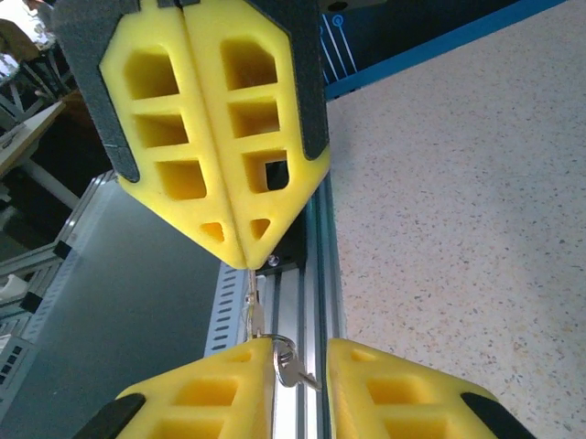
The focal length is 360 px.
<question>Less than 20 centimetres from the camera: is that where the surface at [343, 252] is? Write 1 for yes and 0 for no.</question>
<answer>0</answer>
<question>Less than 40 centimetres from the camera: is that where the surface at [364, 21] is? Write 1 for yes and 0 for no.</question>
<answer>0</answer>
<question>Less than 20 centimetres from the camera: is that where the surface at [558, 47] is? Write 1 for yes and 0 for no.</question>
<answer>0</answer>
